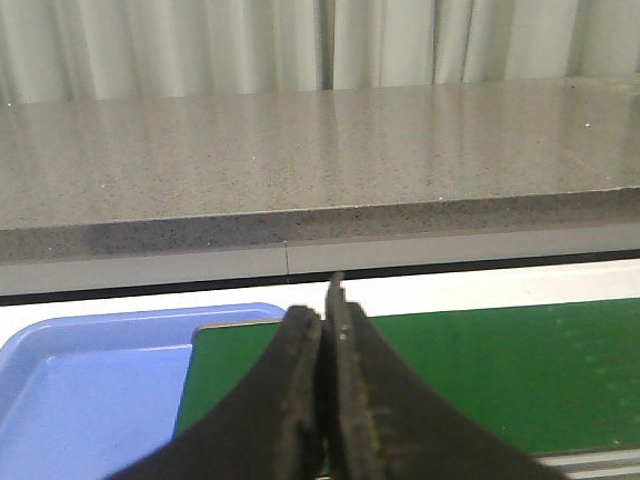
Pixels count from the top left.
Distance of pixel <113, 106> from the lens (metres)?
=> 1.103 m
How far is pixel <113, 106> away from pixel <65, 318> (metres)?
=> 0.680 m
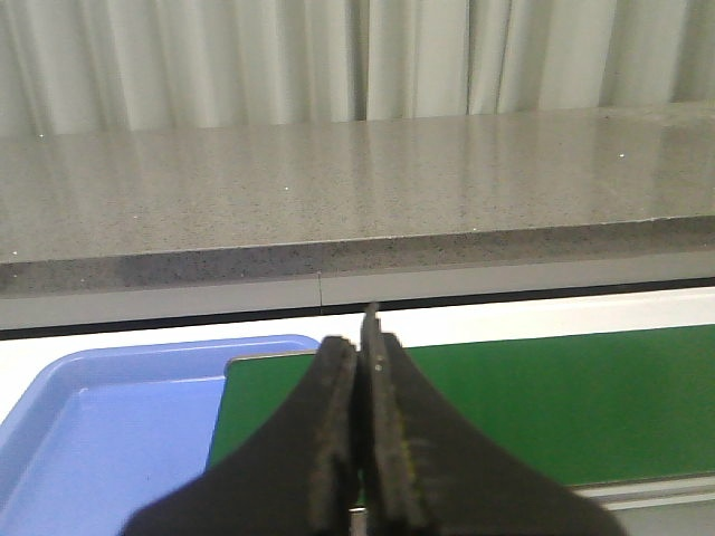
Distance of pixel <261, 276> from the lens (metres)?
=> 0.614 m
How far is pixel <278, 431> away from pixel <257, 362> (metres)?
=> 0.382 m
